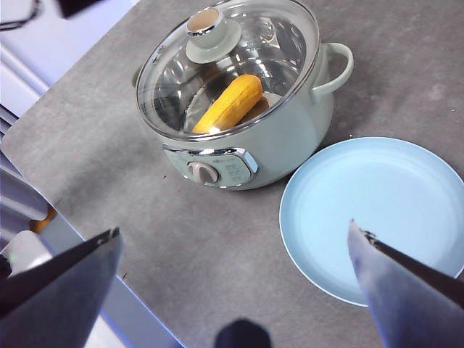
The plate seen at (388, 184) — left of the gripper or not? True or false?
false
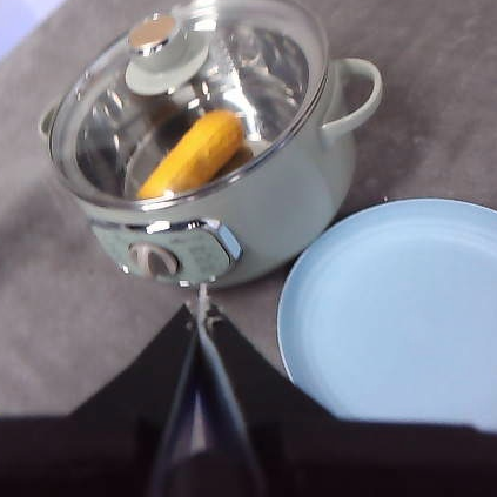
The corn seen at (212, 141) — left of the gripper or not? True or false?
false
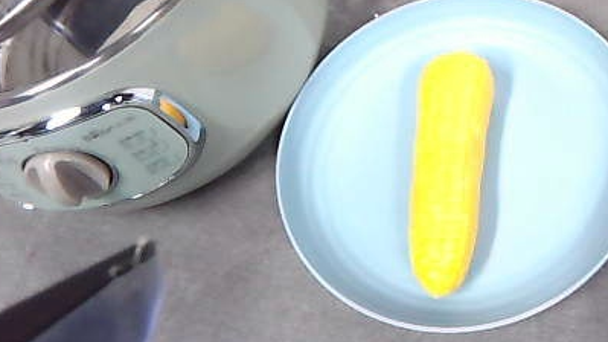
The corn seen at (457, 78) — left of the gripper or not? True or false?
false
